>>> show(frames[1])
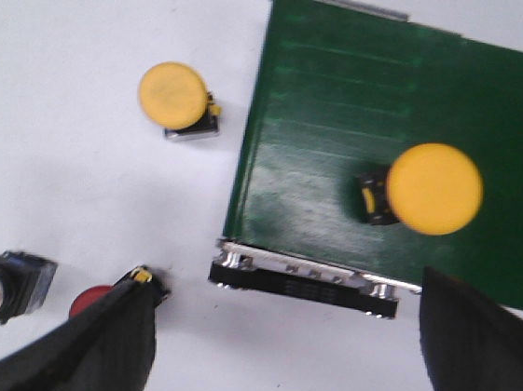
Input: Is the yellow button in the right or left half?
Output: right
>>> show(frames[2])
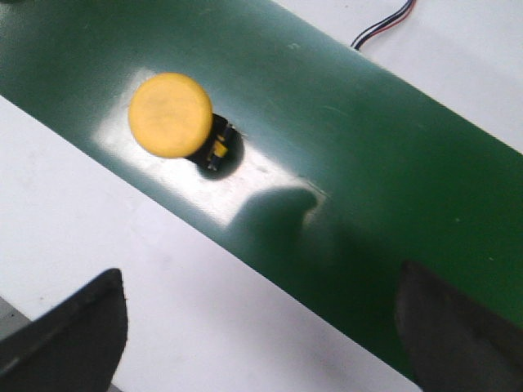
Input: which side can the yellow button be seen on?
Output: left
